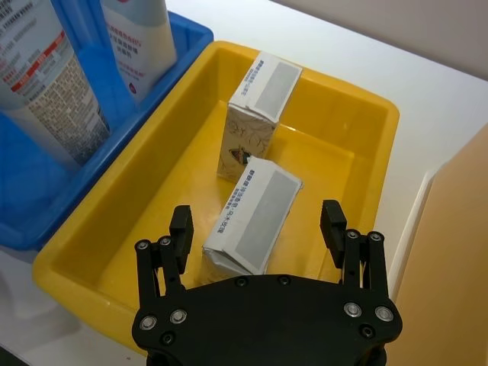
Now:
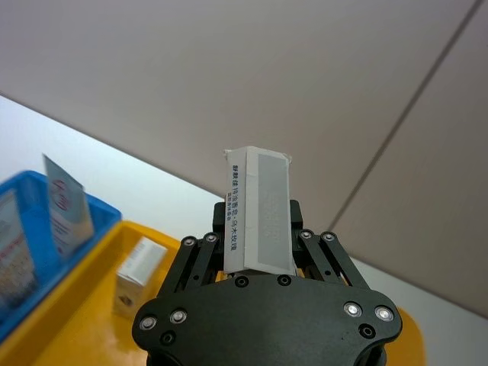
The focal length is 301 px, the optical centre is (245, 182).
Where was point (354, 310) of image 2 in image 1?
on the gripper
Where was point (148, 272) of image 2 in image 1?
[278, 102]
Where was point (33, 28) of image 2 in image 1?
out of view
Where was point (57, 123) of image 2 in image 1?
out of view
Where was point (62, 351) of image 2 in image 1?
[159, 225]
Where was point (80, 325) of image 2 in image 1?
[176, 193]
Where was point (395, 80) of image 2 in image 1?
out of view
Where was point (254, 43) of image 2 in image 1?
out of view
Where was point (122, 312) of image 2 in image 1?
[231, 176]
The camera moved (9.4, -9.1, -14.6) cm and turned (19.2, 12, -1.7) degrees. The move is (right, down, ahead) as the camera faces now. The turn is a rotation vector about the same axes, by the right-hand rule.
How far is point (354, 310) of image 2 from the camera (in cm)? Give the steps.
In image 1: it moves with the camera, so can't triangulate
Depth by eye ≈ 10.8 cm
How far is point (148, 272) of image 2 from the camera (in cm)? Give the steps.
In image 1: (278, 102)
Lens distortion: small
Without the rotation = (278, 102) rotated by (-19.2, -12, 1.7) degrees = (215, 205)
Parallax in x = 215 - 148 = 67 px
Pixels from centre = 215 - 245 = -30 px
Depth = (focal length × move right - pixels from centre × move ahead) / parallax = (301 × 9.4 - (-30) × (-14.6)) / 67 = (2829.4 - 438) / 67 = 2391.4 / 67 = 35.7 cm
